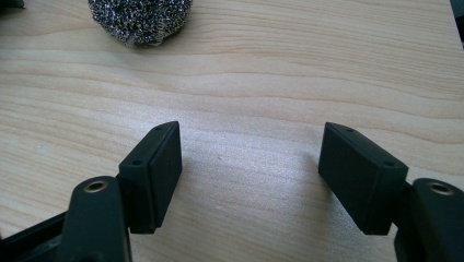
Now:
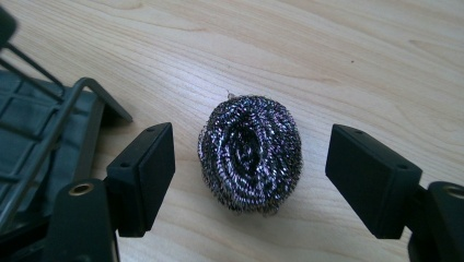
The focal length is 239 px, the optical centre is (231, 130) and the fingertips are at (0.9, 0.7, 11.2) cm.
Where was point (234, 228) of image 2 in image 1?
[135, 70]
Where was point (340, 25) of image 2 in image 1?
out of view
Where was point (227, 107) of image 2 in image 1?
out of view
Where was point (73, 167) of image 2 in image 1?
out of view
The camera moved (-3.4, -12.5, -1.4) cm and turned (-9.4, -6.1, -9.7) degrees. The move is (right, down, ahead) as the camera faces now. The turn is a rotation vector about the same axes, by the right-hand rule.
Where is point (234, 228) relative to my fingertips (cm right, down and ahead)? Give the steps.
Same point in image 1: (135, 70)
Lens distortion: small
Corrected for the turn = (135, 70) rotated by (9.4, 6.1, 9.7) degrees = (173, 15)
Shift in y = 15 - 228 = -213 px
Pixels from centre = 15 - 130 = -115 px
Depth = (focal length * move down - pixels from centre * move ahead) / shift = (239 * (-12.5) - (-115) * (-1.4)) / (-213) = (-2987.5 - 161) / (-213) = -3148.5 / (-213) = 14.8 cm
Right of the camera = (x - centre x) * depth / focal length = (234 - 231) * 14.8 / 239 = 0.2 cm
Down from the camera = (y - centre y) * depth / focal length = (228 - 130) * 14.8 / 239 = 6.1 cm
Offset = (right, down, depth) - fingertips = (0.2, 6.1, 14.8) - (0.9, 0.7, 11.2) = (-0.7, 5.4, 3.6) cm
If I closed now, would that point be between the fingertips? no
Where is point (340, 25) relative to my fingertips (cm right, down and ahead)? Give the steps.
Same point in image 1: out of view, so can't triangulate
Depth by eye ≈ 19.5 cm
Right of the camera ≈ 9.0 cm
Down from the camera ≈ -8.7 cm
Offset = (right, down, depth) - fingertips = (9.0, -8.7, 19.5) - (0.9, 0.7, 11.2) = (8.1, -9.4, 8.3) cm
If I closed now, would that point be between the fingertips? no
